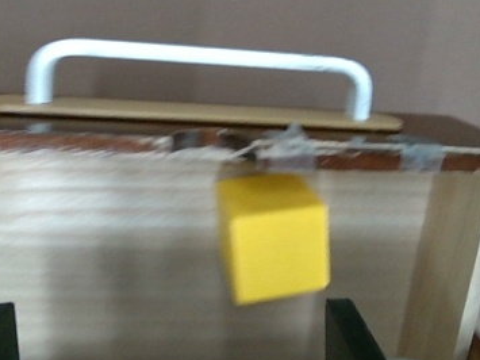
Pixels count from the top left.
(1) Report the depth value at the handle at (39,69).
Solution: 22.8 cm.
(2) How far do the fingertips need to slide left or right to match up with the yellow block at (272,213)?
Solution: 4.1 cm to the right.
(3) How far left or right should I steer the arm to line up with the handle at (39,69)?
Solution: 6.2 cm to the left.
(4) How far vertically does the handle at (39,69) sit from the gripper's forward line, in the gripper's own frame?
Solution: 7.4 cm up.
(5) If the end effector travels 3 cm straight along where it's pointed, does it stop short of the yellow block at (272,213)? True or false?
Solution: True.
